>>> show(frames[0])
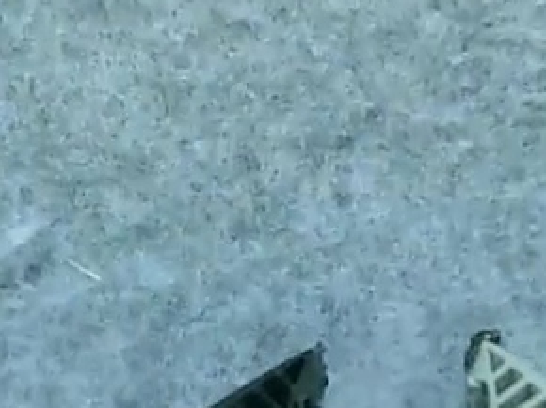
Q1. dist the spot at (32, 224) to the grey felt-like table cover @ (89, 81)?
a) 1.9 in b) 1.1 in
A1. b

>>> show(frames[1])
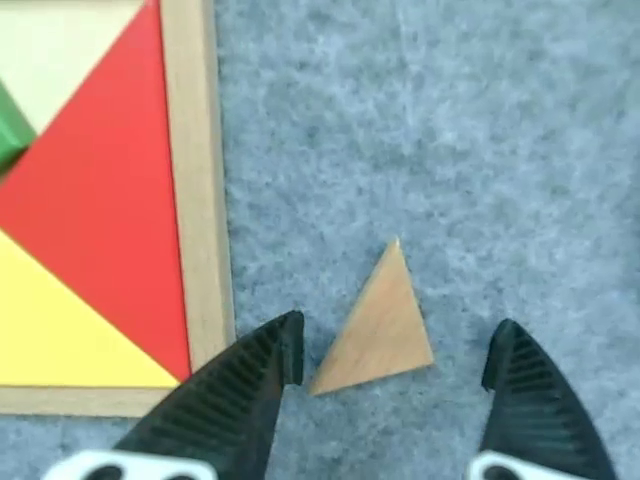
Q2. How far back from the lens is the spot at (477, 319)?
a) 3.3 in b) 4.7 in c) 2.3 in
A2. b

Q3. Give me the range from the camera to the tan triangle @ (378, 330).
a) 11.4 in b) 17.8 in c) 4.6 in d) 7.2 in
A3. c

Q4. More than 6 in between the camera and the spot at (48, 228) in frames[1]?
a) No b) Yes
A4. a

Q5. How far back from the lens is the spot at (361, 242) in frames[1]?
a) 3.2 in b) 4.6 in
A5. b

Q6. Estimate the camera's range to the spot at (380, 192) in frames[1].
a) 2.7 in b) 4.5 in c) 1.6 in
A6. b

